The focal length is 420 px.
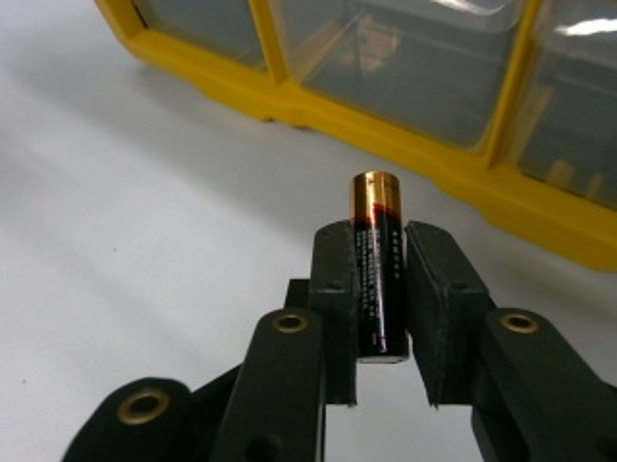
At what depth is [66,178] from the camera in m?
0.257

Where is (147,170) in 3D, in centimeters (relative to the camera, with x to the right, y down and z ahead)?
(-9.2, -3.5, 24.9)

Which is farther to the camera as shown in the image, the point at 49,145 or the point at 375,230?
the point at 49,145

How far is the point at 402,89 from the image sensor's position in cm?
18.3

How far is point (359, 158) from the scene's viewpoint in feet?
0.740

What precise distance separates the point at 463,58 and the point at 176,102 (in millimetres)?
193

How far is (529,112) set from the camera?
146 millimetres

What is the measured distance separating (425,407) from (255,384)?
11.8 centimetres

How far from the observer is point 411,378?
15.9 centimetres

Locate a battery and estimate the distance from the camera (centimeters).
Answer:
[378, 270], 8.8 centimeters

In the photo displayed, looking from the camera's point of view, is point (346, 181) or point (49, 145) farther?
point (49, 145)

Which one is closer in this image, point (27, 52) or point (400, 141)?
point (400, 141)

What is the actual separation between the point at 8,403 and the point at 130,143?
0.492ft

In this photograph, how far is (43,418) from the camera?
179 millimetres

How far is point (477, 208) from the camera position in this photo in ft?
0.637

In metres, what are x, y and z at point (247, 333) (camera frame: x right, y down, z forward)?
(-0.026, 0.044, 0.182)

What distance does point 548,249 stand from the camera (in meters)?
0.172

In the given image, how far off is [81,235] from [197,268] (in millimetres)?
72
